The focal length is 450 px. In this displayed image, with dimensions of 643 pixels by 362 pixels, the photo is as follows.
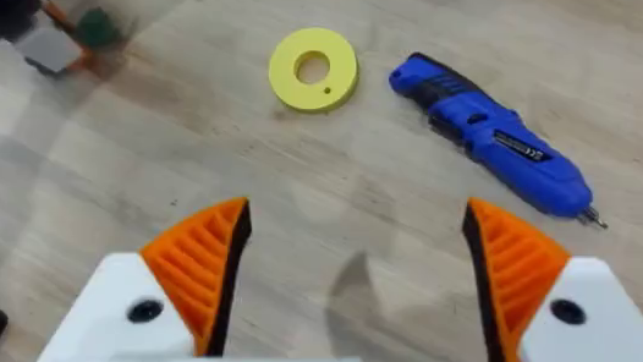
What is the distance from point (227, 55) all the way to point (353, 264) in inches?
10.08

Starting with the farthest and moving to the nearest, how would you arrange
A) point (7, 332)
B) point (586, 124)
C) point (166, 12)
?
point (166, 12)
point (7, 332)
point (586, 124)

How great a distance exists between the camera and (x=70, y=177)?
1.567 ft

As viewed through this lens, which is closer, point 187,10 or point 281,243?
point 281,243

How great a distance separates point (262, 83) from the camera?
46.6 centimetres

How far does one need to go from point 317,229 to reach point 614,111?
29.5 cm

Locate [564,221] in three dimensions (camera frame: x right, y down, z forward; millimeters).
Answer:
(215, 36, 385)

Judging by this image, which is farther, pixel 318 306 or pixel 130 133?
pixel 130 133

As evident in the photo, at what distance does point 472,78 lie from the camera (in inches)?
16.89

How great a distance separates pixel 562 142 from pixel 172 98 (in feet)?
1.276

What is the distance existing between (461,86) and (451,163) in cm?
7.1

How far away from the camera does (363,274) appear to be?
404 mm

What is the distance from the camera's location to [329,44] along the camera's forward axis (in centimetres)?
44.6

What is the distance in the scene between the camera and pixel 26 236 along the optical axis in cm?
47.0

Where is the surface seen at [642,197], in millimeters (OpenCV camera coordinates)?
(282, 14, 378)

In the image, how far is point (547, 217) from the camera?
0.388 metres

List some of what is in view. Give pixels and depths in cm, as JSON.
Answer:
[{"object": "screwdriver", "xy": [493, 133], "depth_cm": 37.3}]

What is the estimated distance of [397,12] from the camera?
1.506 feet
